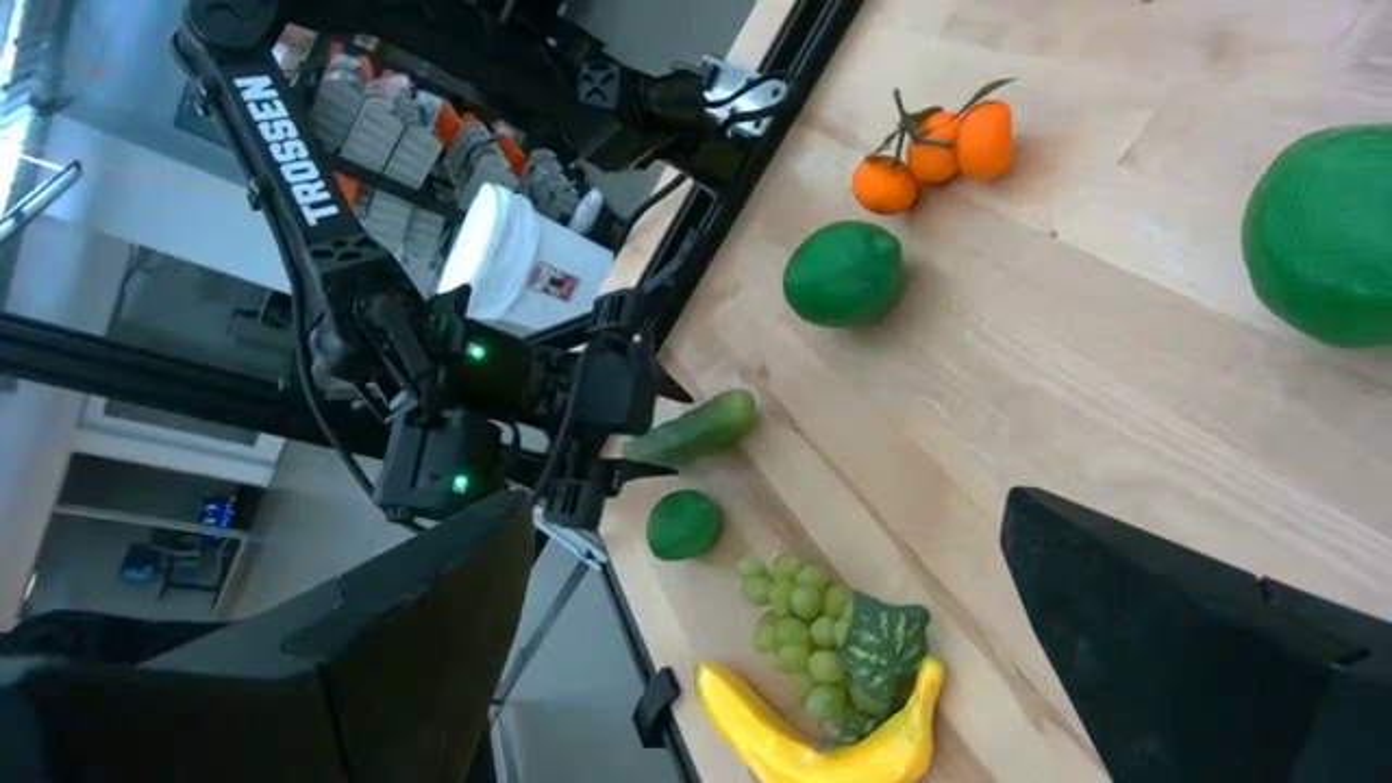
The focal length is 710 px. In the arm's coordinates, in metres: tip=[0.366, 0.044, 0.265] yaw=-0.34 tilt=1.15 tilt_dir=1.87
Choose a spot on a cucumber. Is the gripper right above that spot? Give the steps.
Cucumber: at (718, 423)
Where the gripper would land: (1321, 645)
Gap right in the image ~ -0.305 m
Gap up in the image ~ 0.188 m
Image right, in the arm's axes = (cos(yaw), sin(yaw)) = (cos(-0.34), sin(-0.34)) = (0.943, -0.333)
Image up, in the arm's axes = (-sin(yaw), cos(yaw)) = (0.333, 0.943)
Move = gap right * image right + gap up * image up = -0.305 * (0.943, -0.333) + 0.188 * (0.333, 0.943) = (-0.225, 0.279) m
Goal = tip + move = (0.366, 0.044) + (-0.225, 0.279) = (0.141, 0.323) m
Distance to move = sqrt((-0.225)**2 + 0.279**2) = 0.358 m
Lined up (within 0.02 m)? 0.358 >= 0.02, so no
